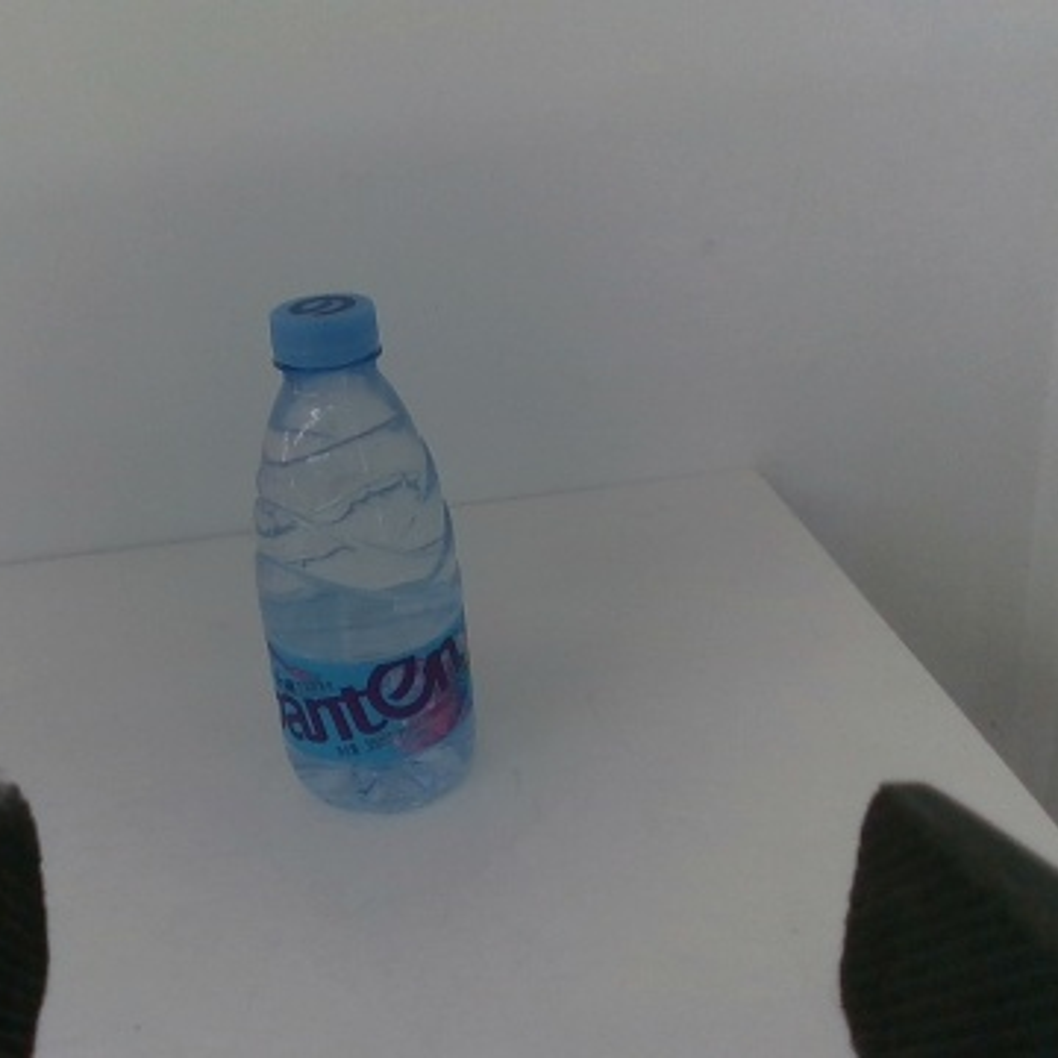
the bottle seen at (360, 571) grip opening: 61 mm
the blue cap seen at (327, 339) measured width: 30 mm
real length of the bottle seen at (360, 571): 167 mm
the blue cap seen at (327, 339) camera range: 376 mm
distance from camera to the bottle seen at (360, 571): 397 mm
